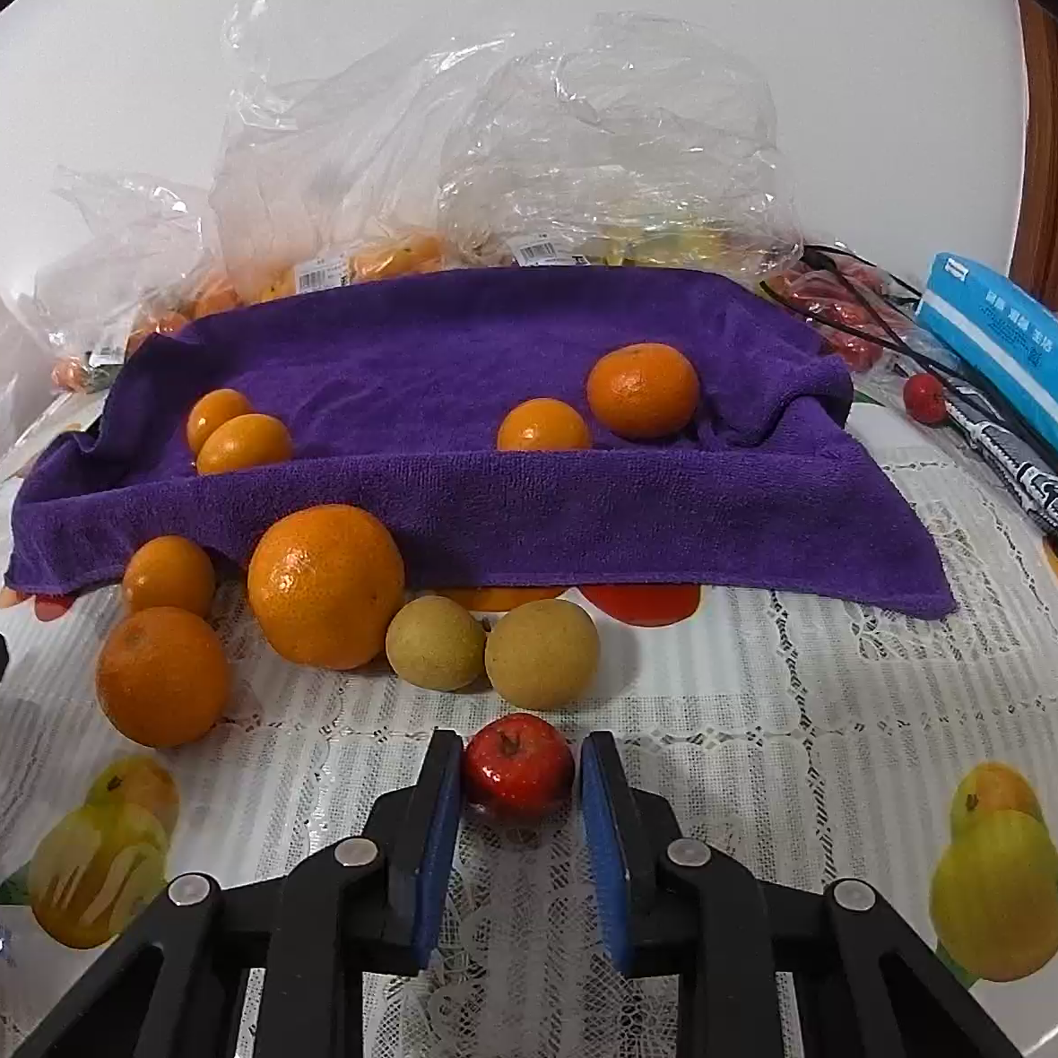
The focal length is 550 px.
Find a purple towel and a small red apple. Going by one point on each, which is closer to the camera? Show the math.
Purple towel: pixel (422, 376), depth ~ 25.2 cm
Small red apple: pixel (518, 772), depth ~ 10.8 cm
Compare the depths: 10.8 < 25.2
Answer: small red apple
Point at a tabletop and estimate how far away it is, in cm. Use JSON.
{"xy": [826, 761], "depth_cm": 12.0}
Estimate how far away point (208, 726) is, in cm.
13.1
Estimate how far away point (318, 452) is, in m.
0.215
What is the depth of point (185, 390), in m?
0.266
